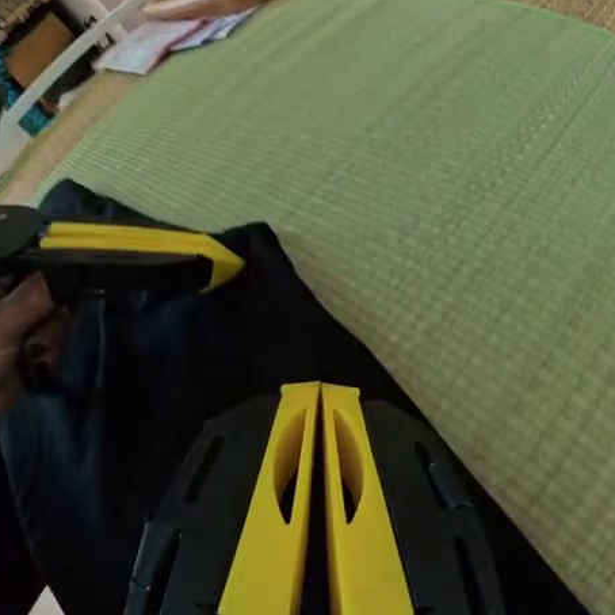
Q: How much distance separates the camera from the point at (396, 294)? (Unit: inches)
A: 8.5 in, roughly.
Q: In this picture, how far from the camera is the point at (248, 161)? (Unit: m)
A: Close to 0.320 m.
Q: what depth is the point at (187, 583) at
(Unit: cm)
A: The point at (187, 583) sits about 5.4 cm away.
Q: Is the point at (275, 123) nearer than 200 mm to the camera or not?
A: no
